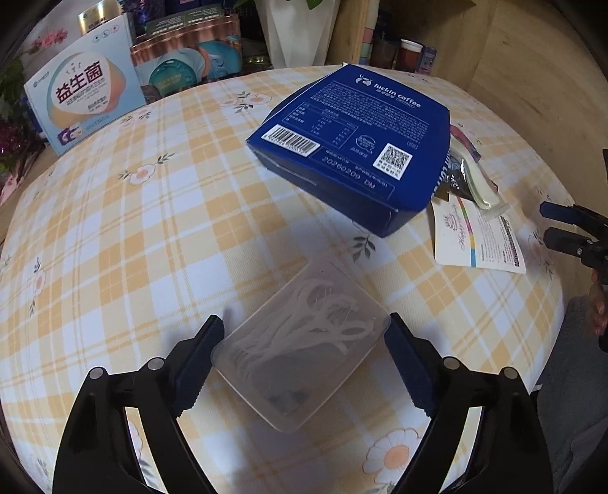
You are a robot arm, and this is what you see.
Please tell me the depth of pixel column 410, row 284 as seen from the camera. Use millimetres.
142 mm
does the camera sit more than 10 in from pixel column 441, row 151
no
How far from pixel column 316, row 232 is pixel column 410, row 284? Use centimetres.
7.2 cm
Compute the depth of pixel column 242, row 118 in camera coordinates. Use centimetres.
23.0 cm
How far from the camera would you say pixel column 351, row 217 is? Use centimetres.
16.0 cm
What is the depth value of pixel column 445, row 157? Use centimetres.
14.4 cm
